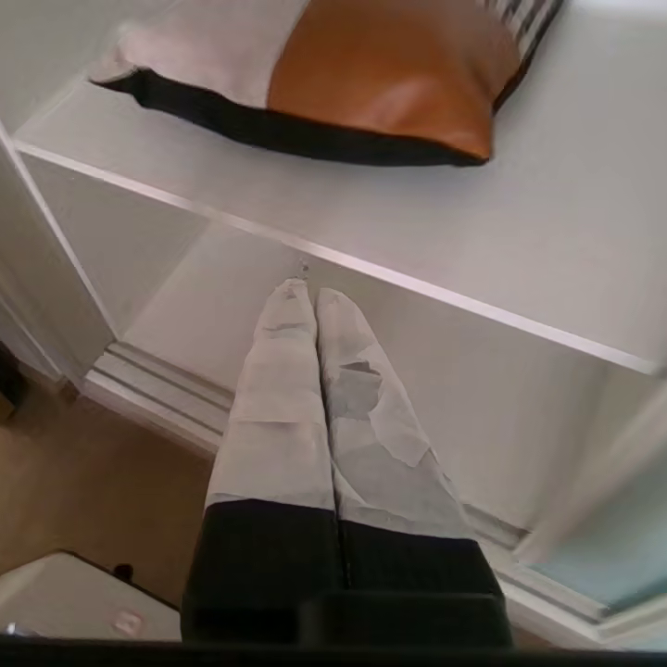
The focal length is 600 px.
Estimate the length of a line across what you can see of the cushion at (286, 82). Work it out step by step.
Real span ≈ 40.1 cm
Opposite edges: (94, 82), (518, 82)
Span in the image = 518 − 94 = 424 px
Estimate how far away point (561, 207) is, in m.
0.515
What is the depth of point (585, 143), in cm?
55.0
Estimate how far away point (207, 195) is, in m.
0.592
